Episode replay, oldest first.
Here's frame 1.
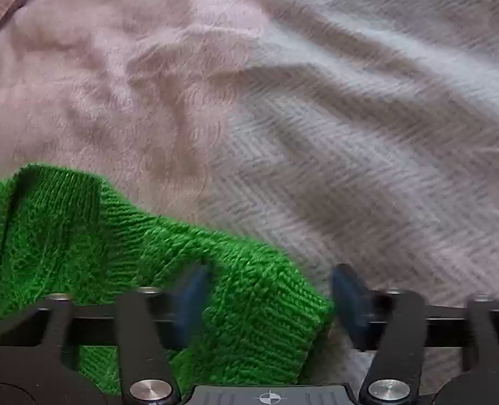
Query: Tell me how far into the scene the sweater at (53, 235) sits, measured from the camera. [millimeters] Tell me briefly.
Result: Its depth is about 220 millimeters.
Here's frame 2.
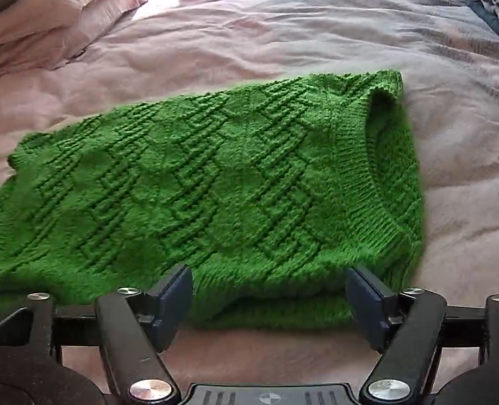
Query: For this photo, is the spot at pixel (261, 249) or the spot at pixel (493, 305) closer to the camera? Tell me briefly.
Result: The spot at pixel (493, 305), by the look of it.
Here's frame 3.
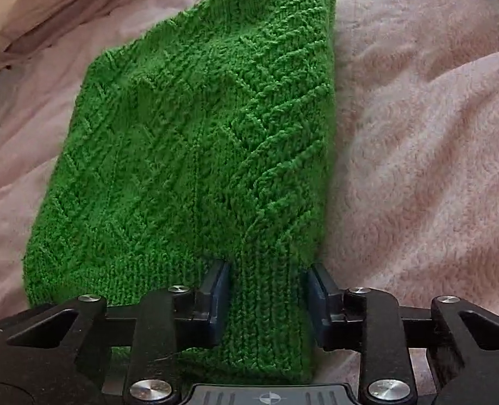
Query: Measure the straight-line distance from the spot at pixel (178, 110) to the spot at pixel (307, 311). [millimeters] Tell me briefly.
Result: That's roughly 122 millimeters.
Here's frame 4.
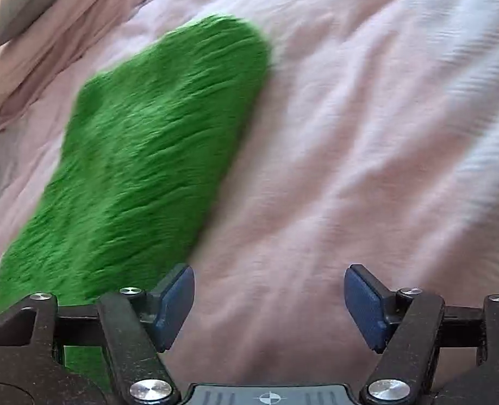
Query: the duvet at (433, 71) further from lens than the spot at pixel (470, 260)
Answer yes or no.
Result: Yes
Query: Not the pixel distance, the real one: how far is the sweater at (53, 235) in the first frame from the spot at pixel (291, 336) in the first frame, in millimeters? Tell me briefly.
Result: About 157 millimeters.
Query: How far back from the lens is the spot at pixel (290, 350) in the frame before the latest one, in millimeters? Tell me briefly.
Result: Around 127 millimeters.
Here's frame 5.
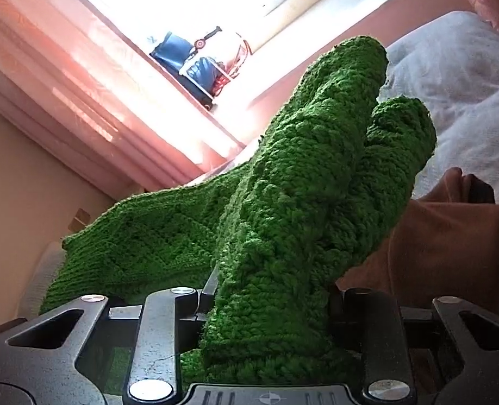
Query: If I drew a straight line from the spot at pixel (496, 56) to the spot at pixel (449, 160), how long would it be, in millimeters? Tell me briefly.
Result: Roughly 227 millimeters.
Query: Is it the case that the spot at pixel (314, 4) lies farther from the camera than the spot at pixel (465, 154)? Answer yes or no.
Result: Yes
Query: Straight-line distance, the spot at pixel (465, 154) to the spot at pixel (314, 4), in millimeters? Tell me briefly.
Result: Close to 1877 millimeters.
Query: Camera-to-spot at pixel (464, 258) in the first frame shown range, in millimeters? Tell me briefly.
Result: That's 138 millimeters.
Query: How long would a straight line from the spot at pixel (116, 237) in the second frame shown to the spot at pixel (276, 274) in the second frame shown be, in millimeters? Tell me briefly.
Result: Looks like 123 millimeters.
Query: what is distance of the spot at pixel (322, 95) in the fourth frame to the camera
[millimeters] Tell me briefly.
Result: About 238 millimeters from the camera.
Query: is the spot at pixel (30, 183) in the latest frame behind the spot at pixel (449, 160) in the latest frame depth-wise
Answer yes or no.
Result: Yes
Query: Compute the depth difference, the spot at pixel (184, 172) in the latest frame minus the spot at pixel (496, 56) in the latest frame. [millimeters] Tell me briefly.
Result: Close to 1481 millimeters.
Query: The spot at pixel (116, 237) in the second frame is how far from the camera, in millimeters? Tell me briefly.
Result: Roughly 282 millimeters.
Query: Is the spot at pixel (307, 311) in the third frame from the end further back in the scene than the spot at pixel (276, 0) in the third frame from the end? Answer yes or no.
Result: No
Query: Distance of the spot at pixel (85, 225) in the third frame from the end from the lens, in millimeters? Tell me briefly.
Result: Close to 193 millimeters.
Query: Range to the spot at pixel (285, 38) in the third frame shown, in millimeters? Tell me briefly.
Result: Depth: 191 millimeters.
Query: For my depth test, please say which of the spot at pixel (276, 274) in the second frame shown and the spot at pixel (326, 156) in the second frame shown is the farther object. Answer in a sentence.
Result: The spot at pixel (326, 156) in the second frame shown lies farther out.
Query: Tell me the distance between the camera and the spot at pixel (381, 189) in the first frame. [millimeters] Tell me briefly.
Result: I'd estimate 163 millimeters.
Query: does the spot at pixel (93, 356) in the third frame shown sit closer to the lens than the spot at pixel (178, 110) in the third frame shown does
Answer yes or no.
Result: Yes
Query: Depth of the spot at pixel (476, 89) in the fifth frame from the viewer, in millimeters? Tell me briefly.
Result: Around 600 millimeters.
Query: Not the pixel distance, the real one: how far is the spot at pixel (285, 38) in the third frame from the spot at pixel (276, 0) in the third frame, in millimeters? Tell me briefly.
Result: That's roughly 46 millimeters.
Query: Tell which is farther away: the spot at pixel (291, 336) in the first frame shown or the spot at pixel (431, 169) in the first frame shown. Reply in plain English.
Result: Probably the spot at pixel (431, 169) in the first frame shown.
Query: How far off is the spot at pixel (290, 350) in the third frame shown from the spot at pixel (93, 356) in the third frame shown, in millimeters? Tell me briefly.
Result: Looks like 70 millimeters.
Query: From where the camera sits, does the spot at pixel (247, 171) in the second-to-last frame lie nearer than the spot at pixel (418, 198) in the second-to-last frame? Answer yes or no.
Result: No
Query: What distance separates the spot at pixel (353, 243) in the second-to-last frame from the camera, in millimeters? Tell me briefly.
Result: 170 millimeters or so.
